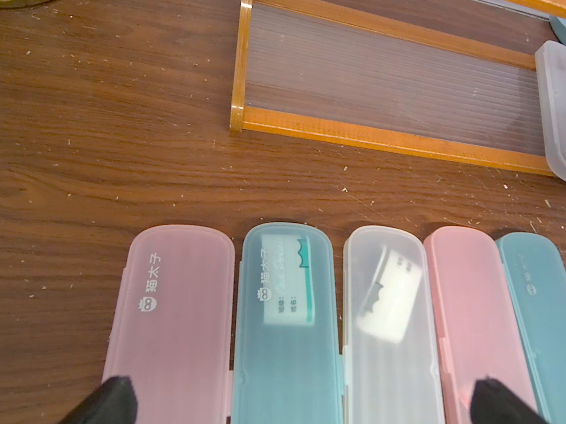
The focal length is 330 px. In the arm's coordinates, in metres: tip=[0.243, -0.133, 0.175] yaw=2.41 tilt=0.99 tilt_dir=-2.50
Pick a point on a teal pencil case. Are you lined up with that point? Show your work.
Teal pencil case: at (288, 361)
Spot straight below the gripper: (249, 387)
Gap right in the picture ~ 0.026 m
Gap up in the picture ~ 0.015 m
Picture right, in the arm's axes = (cos(yaw), sin(yaw)) = (cos(2.41), sin(2.41)) = (-0.744, 0.668)
Picture up, in the arm's axes = (-sin(yaw), cos(yaw)) = (-0.668, -0.744)
Move = gap right * picture right + gap up * picture up = 0.026 * (-0.744, 0.668) + 0.015 * (-0.668, -0.744) = (-0.029, 0.006) m
Goal = tip + move = (0.243, -0.133) + (-0.029, 0.006) = (0.214, -0.127) m
Distance to move = sqrt((-0.029)**2 + 0.006**2) = 0.030 m
Lined up (within 0.02 m)? 0.030 >= 0.02, so no
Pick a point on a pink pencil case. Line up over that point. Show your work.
Pink pencil case: at (171, 329)
Spot straight below the gripper: (249, 387)
Gap right in the picture ~ -0.054 m
Gap up in the picture ~ 0.032 m
Picture right, in the arm's axes = (cos(yaw), sin(yaw)) = (cos(2.41), sin(2.41)) = (-0.744, 0.668)
Picture up, in the arm's axes = (-sin(yaw), cos(yaw)) = (-0.668, -0.744)
Move = gap right * picture right + gap up * picture up = -0.054 * (-0.744, 0.668) + 0.032 * (-0.668, -0.744) = (0.019, -0.060) m
Goal = tip + move = (0.243, -0.133) + (0.019, -0.060) = (0.262, -0.193) m
Distance to move = sqrt(0.019**2 + (-0.060)**2) = 0.063 m
Lined up before moving (within 0.02 m)? 0.063 >= 0.02, so no
